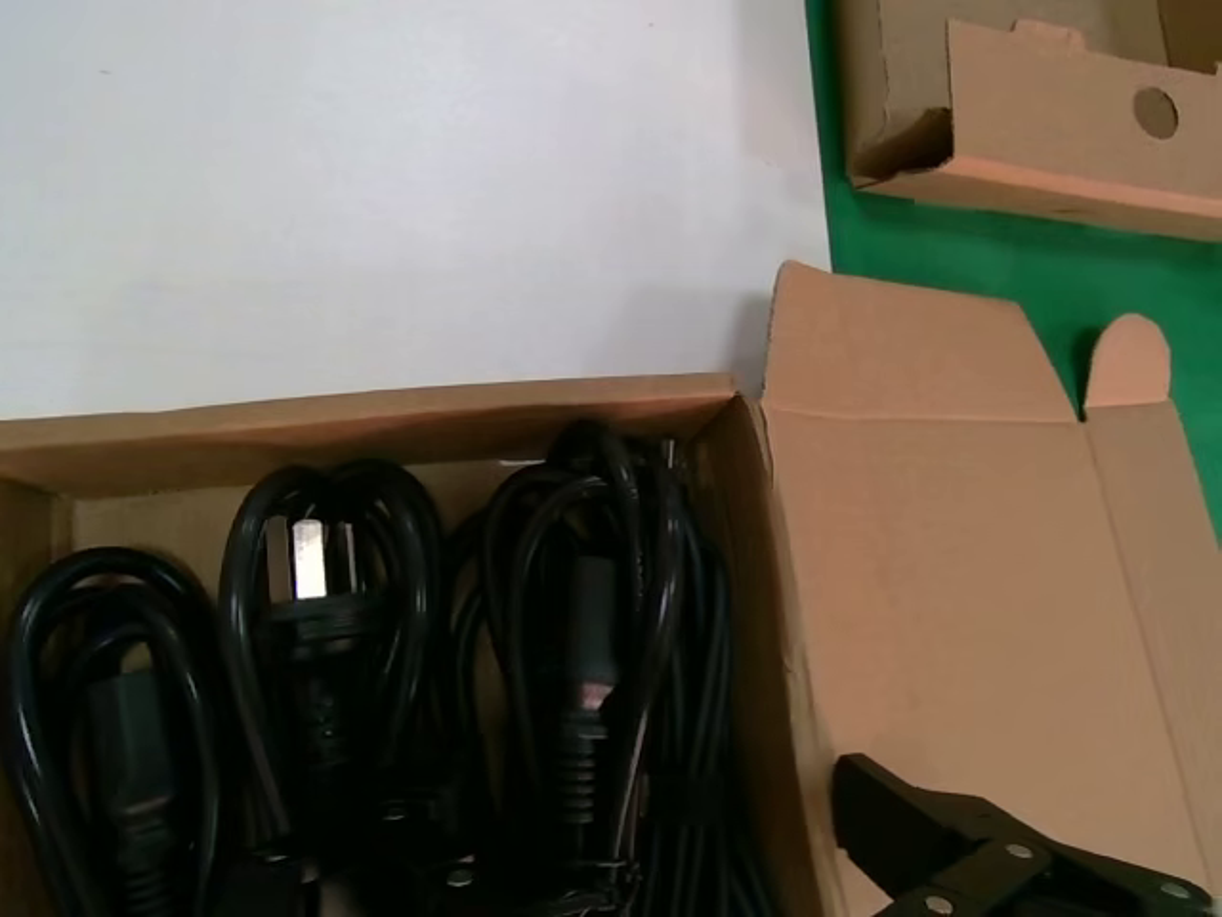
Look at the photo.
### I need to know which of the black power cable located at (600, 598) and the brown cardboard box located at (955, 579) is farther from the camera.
The brown cardboard box.

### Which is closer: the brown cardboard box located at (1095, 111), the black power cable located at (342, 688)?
The black power cable.

